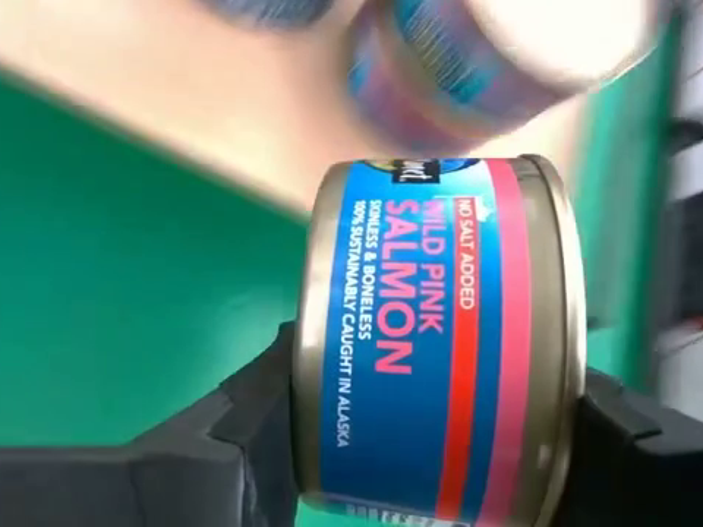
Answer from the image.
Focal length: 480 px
please estimate depth for the spot at pixel (450, 113)
a) 17.3cm
b) 94.2cm
c) 53.6cm
d) 30.5cm
a
please estimate depth for the spot at pixel (287, 496)
a) 8.5cm
b) 5.1cm
c) 3.1cm
a
please estimate depth for the spot at pixel (79, 457)
a) 2.2cm
b) 1.4cm
c) 3.6cm
c
please estimate depth for the spot at pixel (637, 264)
a) 50.9cm
b) 26.4cm
c) 189.9cm
d) 98.3cm
a
please estimate depth for the spot at pixel (180, 28)
a) 18.2cm
b) 36.0cm
a
please estimate depth for the spot at pixel (259, 246)
a) 33.8cm
b) 17.2cm
a
